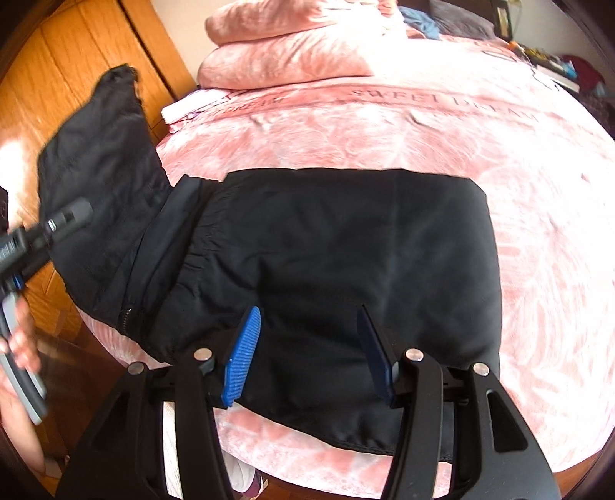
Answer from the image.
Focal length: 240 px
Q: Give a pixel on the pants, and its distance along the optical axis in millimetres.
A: (327, 262), 170 mm
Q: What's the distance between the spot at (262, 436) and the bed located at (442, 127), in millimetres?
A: approximately 446 mm
